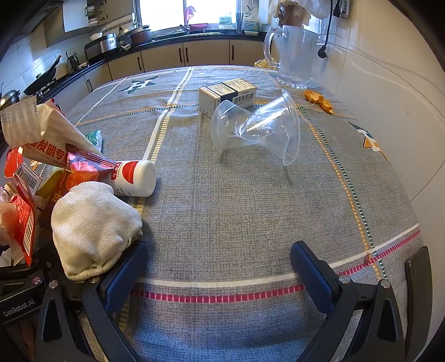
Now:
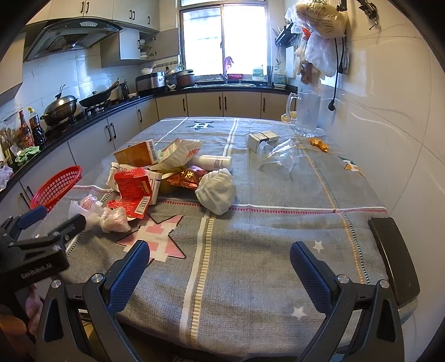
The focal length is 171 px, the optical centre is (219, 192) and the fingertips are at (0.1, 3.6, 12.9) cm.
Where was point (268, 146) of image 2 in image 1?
[236, 108]
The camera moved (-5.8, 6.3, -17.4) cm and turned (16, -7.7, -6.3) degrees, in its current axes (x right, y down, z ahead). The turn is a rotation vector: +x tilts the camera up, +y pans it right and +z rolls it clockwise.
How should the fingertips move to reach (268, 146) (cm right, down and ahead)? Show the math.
In image 1: (236, 108)
Lens distortion: small
With the camera's turn undone = (236, 108) rotated by (-16, 7.7, 6.3) degrees = (263, 163)
Disparity in y = 163 - 146 = 17 px
Pixels from centre = 163 - 192 = -29 px
Depth = (focal length × move down - pixels from centre × move ahead) / disparity = (171 × 6.3 - (-29) × (-17.4)) / 17 = (1077.3 - 504.6) / 17 = 572.7 / 17 = 33.7 cm
Right of the camera ≈ 10.3 cm
Down from the camera ≈ -9.7 cm
From the fingertips = (right, down, depth) - fingertips = (10.3, -9.7, 33.7) - (0.1, 3.6, 12.9) = (10.2, -13.3, 20.8) cm
Between the fingers? no
